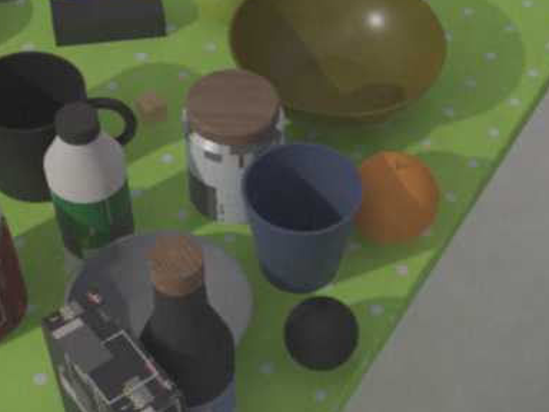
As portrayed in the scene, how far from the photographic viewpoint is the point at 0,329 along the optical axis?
857mm

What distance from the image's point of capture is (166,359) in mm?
679

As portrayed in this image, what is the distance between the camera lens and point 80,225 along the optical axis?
0.867 metres

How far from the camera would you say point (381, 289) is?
0.905m

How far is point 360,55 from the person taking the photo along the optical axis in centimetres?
107.1

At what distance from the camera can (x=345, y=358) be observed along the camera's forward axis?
82.9 centimetres

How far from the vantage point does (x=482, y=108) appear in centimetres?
103.8
